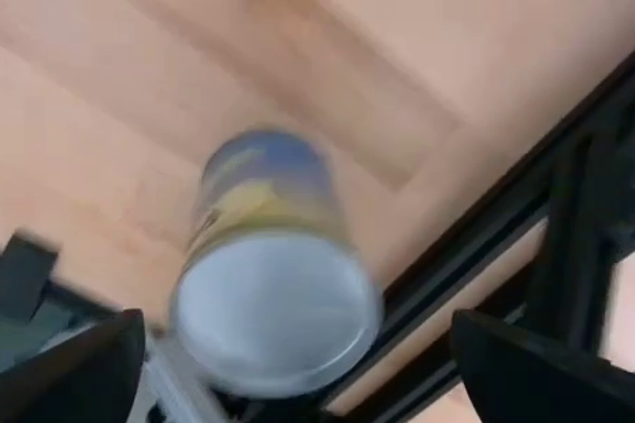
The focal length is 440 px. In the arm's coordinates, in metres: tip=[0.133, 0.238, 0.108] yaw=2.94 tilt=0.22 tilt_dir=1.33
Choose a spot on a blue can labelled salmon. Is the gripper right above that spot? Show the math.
Blue can labelled salmon: pixel (267, 190)
Going straight down, the gripper lands at: (301, 275)
Gap right in the image ≈ -0.010 m
Gap up in the image ≈ 0.012 m
Image right, in the arm's axes = (cos(yaw), sin(yaw)) = (cos(2.94), sin(2.94)) = (-0.980, 0.200)
Image up, in the arm's axes = (-sin(yaw), cos(yaw)) = (-0.200, -0.980)
Move = gap right × image right + gap up × image up = -0.010 × (-0.980, 0.200) + 0.012 × (-0.200, -0.980) = (0.007, -0.014) m
Target = tip + move = (0.133, 0.238) + (0.007, -0.014) = (0.140, 0.224) m
Distance to move = √(0.007² + (-0.014)²) = 0.016 m
Lined up (within 0.02 m)? 0.016 < 0.02, so yes
